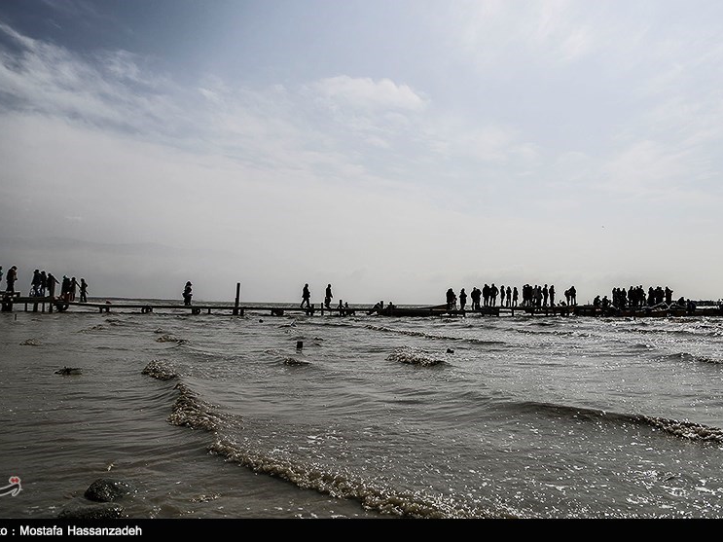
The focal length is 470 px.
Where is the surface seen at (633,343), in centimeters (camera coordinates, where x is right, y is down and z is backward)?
(1047, 282, -1831)

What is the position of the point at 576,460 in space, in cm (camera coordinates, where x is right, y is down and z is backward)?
(222, 197, -492)

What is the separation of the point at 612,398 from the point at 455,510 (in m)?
5.60

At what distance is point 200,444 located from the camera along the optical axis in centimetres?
517

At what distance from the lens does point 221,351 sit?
1474cm

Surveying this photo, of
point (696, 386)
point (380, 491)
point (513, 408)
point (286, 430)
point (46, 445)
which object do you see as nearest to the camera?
point (380, 491)

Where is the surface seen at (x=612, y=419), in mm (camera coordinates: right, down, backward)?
(3449, 2053, -6538)

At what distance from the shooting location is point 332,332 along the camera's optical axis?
25939mm

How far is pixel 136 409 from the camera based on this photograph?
6.75 meters

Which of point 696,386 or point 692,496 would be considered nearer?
point 692,496

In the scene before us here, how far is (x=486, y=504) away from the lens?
12.3 ft

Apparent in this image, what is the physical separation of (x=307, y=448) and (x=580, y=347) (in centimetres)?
1483

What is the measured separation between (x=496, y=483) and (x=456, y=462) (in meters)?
0.60

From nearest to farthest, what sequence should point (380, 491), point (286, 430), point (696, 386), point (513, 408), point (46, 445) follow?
point (380, 491), point (46, 445), point (286, 430), point (513, 408), point (696, 386)

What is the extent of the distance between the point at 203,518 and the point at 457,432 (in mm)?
3524

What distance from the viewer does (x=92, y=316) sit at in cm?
3278

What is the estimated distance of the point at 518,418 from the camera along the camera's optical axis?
6641 millimetres

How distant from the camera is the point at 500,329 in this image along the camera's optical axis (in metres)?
29.5

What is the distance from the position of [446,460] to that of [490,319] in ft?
133

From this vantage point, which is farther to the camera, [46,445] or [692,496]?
[46,445]

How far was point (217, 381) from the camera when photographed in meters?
9.36

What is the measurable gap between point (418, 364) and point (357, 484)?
326 inches

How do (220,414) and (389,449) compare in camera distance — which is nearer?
(389,449)
